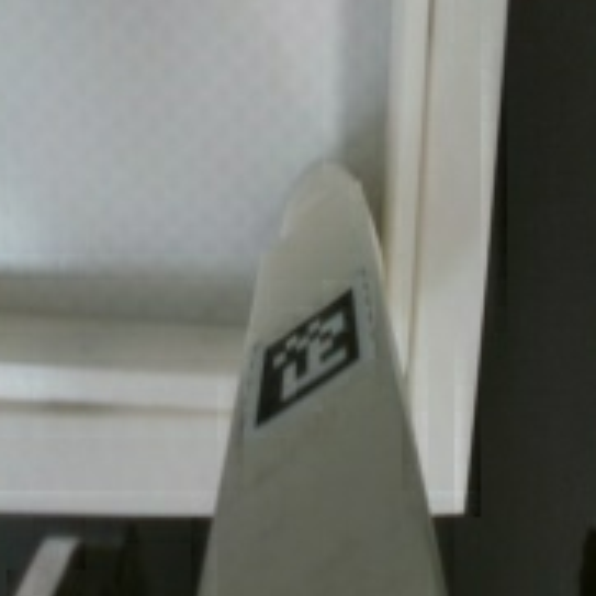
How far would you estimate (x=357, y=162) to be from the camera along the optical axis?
183mm

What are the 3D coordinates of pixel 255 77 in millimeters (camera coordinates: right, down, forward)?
(-14, -42, 178)

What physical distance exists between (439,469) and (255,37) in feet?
0.337

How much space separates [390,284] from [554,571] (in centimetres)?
11.5

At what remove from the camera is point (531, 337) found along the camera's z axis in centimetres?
19.5

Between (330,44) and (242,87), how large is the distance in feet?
0.103

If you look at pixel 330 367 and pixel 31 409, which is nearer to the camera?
pixel 330 367

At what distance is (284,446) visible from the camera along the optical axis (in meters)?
0.082

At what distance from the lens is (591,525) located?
0.211m

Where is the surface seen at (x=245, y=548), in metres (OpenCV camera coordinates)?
(-0.007, 0.019, 0.071)

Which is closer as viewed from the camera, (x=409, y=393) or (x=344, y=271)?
(x=344, y=271)

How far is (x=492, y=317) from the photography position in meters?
0.194

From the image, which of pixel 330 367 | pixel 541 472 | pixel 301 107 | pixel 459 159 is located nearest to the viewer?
pixel 330 367

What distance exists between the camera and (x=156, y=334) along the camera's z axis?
0.618ft

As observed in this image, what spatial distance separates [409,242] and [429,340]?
0.020m

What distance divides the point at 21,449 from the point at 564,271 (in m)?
0.194

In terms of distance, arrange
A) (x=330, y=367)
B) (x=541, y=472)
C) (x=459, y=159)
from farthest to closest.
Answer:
1. (x=541, y=472)
2. (x=459, y=159)
3. (x=330, y=367)

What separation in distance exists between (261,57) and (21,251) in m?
0.093

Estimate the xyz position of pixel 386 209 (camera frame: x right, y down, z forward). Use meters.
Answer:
(0.030, -0.017, 0.173)

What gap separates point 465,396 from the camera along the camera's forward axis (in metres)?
0.169

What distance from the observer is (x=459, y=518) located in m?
0.210

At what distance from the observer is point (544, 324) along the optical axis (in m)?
0.195

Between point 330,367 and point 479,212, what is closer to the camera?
point 330,367
